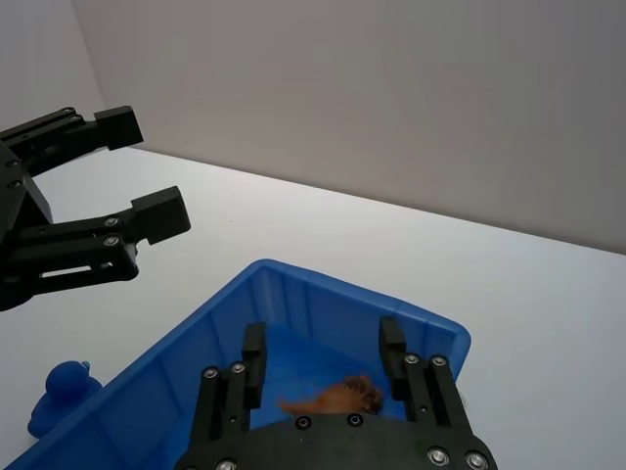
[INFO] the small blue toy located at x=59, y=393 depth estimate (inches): 10.7
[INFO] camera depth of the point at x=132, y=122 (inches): 7.7
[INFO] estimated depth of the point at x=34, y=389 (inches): 12.6
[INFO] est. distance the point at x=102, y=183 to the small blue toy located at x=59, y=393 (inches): 18.6
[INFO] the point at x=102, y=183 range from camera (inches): 26.0
